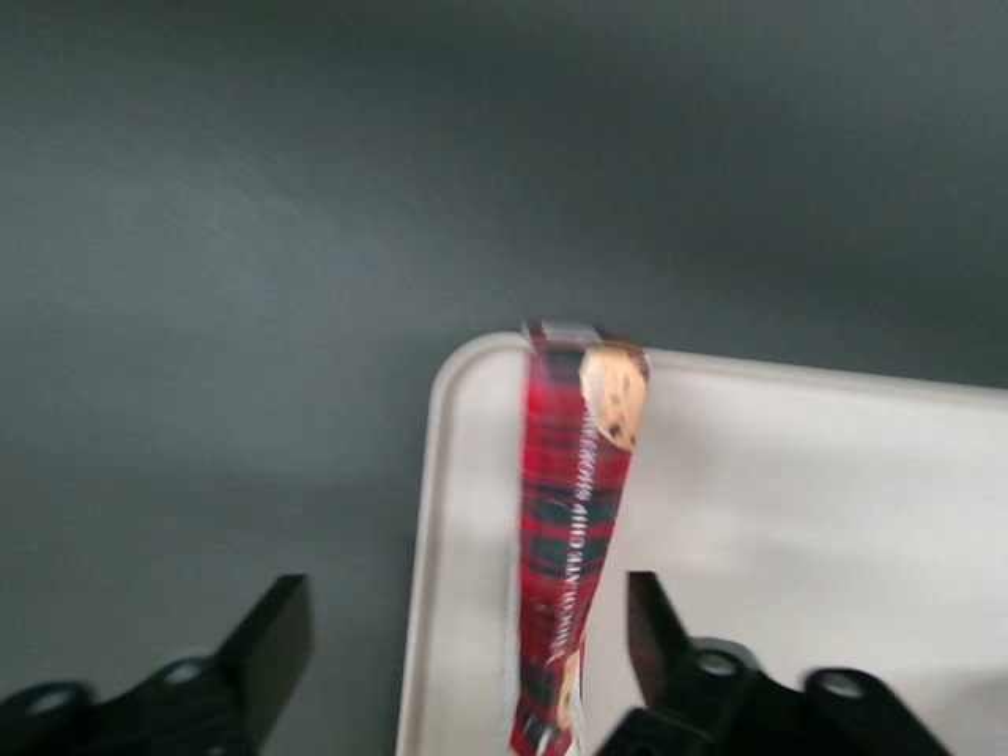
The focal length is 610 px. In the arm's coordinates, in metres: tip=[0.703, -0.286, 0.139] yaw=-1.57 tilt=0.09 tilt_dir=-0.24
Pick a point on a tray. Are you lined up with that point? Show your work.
Tray: at (816, 512)
Where the gripper would land: (476, 474)
Gap right in the picture ~ 0.163 m
Gap up in the picture ~ -0.021 m
Picture right, in the arm's axes = (cos(yaw), sin(yaw)) = (cos(-1.57), sin(-1.57)) = (0.001, -1.000)
Picture up, in the arm's axes = (-sin(yaw), cos(yaw)) = (1.000, 0.001)
Move = gap right * picture right + gap up * picture up = 0.163 * (0.001, -1.000) + (-0.021) * (1.000, 0.001) = (-0.021, -0.163) m
Goal = tip + move = (0.703, -0.286) + (-0.021, -0.163) = (0.682, -0.449) m
Distance to move = sqrt((-0.021)**2 + (-0.163)**2) = 0.164 m
Lined up (within 0.02 m)? 0.164 >= 0.02, so no
